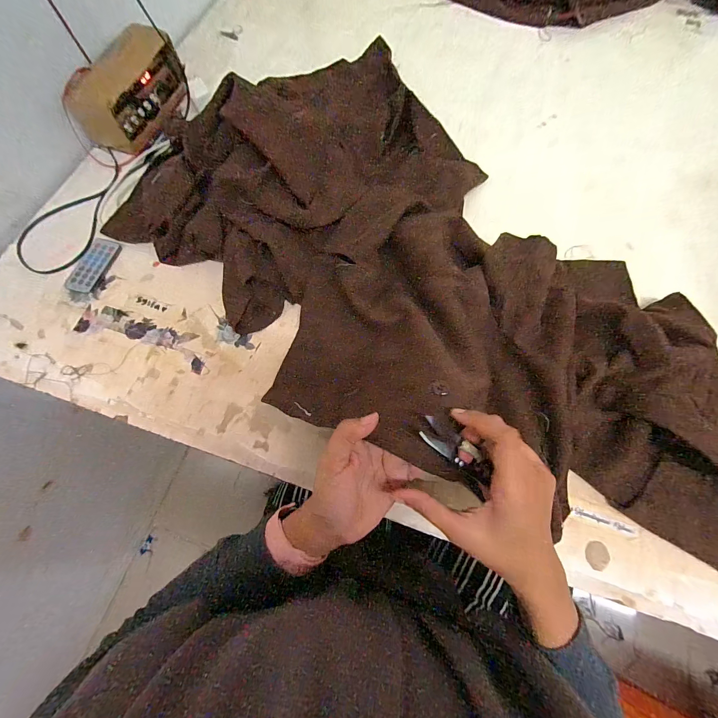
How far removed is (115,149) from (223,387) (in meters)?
0.438

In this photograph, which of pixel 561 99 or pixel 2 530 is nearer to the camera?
pixel 561 99

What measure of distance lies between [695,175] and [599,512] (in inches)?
21.29

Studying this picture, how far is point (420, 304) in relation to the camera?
37.0 cm

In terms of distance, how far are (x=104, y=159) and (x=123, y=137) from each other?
1.89 inches

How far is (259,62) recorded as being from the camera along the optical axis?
614mm

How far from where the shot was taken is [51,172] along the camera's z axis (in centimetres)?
50.9

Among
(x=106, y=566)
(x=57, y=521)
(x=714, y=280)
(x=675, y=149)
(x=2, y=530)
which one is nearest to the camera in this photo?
(x=714, y=280)

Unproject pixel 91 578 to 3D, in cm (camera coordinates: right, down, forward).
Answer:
(-69.6, 57.0, 86.2)

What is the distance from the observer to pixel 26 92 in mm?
446

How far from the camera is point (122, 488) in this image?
2.975 feet

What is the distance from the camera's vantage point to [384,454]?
11.68 inches

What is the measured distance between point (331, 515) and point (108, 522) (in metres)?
0.938

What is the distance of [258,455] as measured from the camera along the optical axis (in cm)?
38.3

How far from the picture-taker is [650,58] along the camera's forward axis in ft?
1.955

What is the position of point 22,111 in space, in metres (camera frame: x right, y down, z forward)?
(-0.453, -0.334, 0.447)

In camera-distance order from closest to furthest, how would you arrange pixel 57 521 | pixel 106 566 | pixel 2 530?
pixel 2 530
pixel 57 521
pixel 106 566

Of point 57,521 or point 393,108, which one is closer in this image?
point 393,108

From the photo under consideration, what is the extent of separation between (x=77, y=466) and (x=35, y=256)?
0.528 metres

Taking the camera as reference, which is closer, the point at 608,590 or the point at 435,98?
the point at 608,590

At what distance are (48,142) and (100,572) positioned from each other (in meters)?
0.998

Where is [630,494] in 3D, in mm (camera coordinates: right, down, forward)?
(293, 146, 357)

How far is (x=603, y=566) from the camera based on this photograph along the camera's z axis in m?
0.341
